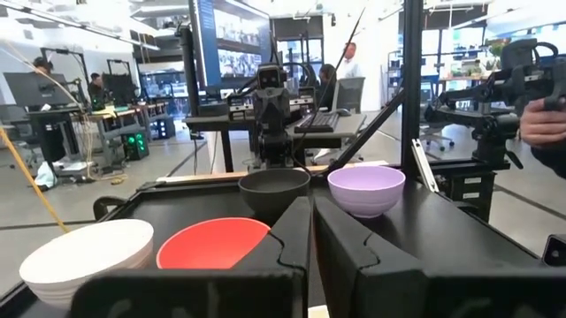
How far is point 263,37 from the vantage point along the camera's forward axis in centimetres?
171.2

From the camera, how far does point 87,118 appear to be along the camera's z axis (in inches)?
163.27

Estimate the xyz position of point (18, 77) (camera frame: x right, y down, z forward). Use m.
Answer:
(-3.436, -1.090, 3.649)

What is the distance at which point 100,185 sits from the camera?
3.73 metres

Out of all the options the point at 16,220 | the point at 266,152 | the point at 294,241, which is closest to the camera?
the point at 294,241

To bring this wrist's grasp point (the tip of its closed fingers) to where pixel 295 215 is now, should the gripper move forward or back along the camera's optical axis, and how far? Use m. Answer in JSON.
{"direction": "back", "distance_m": 0.024}

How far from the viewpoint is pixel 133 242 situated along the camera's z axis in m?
0.44

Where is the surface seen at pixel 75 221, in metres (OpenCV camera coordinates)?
(-2.038, 0.578, 2.755)

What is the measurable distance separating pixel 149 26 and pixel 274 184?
18.575 ft

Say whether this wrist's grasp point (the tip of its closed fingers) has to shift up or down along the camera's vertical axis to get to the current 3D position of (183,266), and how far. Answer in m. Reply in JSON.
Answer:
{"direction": "down", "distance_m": 0.127}

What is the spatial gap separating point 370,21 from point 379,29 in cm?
18.7

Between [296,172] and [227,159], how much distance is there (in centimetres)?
147.6

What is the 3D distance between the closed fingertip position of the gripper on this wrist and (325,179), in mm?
695

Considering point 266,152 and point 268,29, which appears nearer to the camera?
point 266,152

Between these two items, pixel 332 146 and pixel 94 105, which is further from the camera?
pixel 94 105

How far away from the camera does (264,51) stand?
1.73 meters

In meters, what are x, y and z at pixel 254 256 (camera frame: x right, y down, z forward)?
(-0.007, 0.021, 0.063)

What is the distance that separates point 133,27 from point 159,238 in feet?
18.43

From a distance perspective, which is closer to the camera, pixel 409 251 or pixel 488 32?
pixel 409 251

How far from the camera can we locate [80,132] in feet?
13.91

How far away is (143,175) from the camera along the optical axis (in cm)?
402.5

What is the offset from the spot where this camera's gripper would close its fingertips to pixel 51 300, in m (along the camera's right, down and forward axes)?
(-0.283, 0.143, 0.221)

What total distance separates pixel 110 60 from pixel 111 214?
5.26 meters

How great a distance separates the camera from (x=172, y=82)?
5.34 m

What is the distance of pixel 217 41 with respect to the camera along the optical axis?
51.08 inches

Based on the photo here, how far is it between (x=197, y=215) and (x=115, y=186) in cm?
362.0

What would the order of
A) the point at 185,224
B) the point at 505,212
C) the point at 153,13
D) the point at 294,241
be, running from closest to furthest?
the point at 294,241, the point at 185,224, the point at 505,212, the point at 153,13
